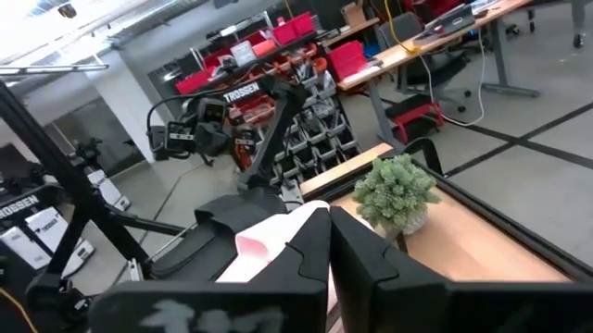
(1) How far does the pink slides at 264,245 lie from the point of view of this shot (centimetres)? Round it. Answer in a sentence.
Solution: Seen from the camera, the pink slides at 264,245 lies at a depth of 36 centimetres.
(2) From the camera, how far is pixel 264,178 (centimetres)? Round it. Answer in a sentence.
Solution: In camera coordinates, pixel 264,178 has a depth of 73 centimetres.
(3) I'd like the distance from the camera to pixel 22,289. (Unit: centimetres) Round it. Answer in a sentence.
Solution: From the lens, pixel 22,289 is about 71 centimetres away.
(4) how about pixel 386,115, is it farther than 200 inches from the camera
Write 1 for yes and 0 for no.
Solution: 0
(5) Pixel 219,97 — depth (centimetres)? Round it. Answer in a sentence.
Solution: Relative to the camera, pixel 219,97 sits at a depth of 68 centimetres.
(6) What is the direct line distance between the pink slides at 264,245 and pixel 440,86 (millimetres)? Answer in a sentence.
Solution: Taking depth into account, the pink slides at 264,245 and pixel 440,86 are 2842 millimetres apart.
